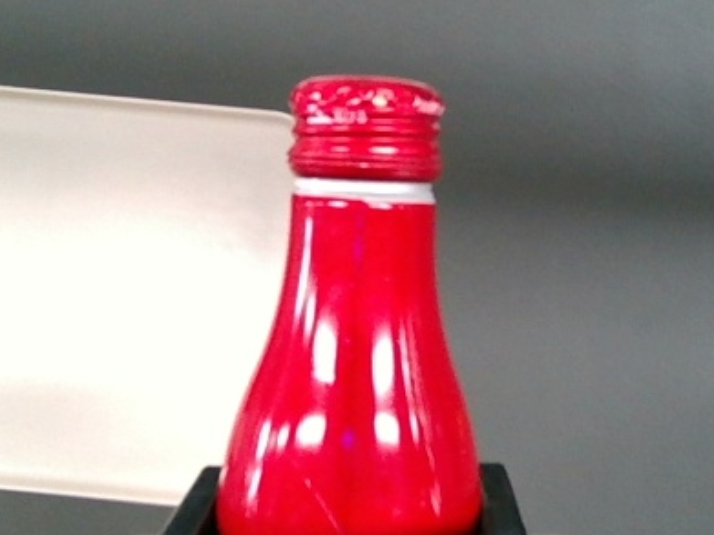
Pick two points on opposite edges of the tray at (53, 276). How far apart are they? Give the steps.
Real size: about 27.0 cm
Edges: (9, 488), (46, 91)
Apparent size = sqrt((46 - 9)^2 + (488 - 91)^2) = 399 px
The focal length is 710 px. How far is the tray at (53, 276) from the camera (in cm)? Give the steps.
Distance = focal length * real size / apparent size = 710 * 27.0 / 399 = 48.0 cm
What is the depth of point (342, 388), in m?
0.12
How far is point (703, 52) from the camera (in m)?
0.48
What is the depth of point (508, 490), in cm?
13.3
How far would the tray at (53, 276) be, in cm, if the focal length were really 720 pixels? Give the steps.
Distance = focal length * real size / apparent size = 720 * 27.0 / 399 = 48.7 cm
